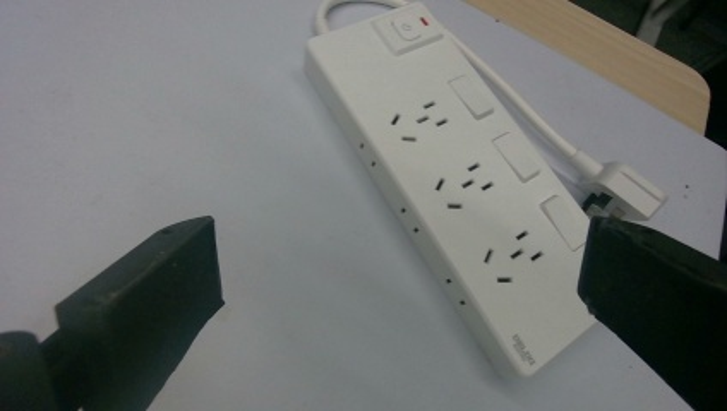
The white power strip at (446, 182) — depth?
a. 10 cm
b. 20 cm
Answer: b.
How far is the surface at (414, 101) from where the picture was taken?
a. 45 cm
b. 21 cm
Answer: b.
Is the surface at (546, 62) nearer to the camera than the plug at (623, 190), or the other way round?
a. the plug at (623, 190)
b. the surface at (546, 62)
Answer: a.
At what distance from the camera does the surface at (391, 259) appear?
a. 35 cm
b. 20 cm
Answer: b.
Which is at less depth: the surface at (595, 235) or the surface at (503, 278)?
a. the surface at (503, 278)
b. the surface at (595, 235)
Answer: b.
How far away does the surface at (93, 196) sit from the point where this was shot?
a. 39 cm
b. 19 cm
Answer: b.
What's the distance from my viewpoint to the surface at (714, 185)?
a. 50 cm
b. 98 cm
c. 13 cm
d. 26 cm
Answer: d.
